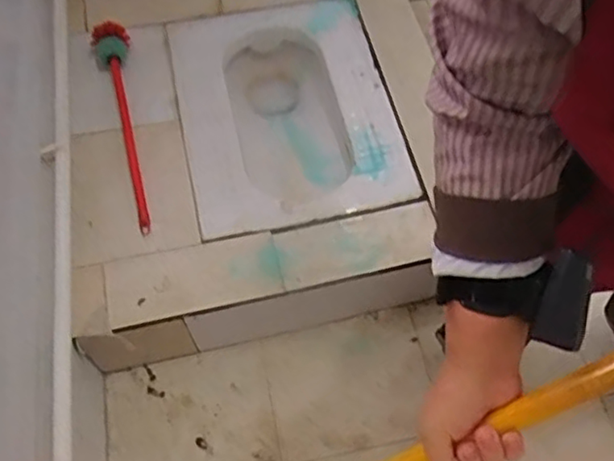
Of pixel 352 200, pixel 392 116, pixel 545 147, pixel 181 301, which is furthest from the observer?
pixel 392 116

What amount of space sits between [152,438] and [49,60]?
757mm

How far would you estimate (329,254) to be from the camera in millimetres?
1136

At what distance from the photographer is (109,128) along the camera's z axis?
1.286m

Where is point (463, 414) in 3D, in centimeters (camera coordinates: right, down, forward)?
(11.5, 13.5, 45.1)

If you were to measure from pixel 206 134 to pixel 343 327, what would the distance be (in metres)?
0.505

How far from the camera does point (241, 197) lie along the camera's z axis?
129.6 centimetres

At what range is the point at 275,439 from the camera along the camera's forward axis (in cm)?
111.3

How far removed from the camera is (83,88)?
4.187 ft

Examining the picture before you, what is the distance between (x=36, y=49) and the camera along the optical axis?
123.8 cm

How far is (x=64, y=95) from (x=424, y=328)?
850mm

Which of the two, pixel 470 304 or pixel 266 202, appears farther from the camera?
pixel 266 202

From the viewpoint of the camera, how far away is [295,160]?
1393 millimetres

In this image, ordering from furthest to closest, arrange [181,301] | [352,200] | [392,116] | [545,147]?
[392,116] → [352,200] → [181,301] → [545,147]

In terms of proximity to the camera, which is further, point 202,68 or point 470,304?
point 202,68

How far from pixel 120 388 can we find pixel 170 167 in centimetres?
44.1

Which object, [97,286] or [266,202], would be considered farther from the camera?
[266,202]

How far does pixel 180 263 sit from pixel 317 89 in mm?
593

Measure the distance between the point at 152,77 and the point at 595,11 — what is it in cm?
124.9

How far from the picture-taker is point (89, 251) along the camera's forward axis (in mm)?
1112

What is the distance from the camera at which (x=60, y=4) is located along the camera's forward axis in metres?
1.328

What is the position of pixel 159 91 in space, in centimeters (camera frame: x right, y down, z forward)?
(-31.0, -29.2, 135.3)

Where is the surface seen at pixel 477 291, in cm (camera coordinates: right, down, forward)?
(12.0, 4.3, 43.7)
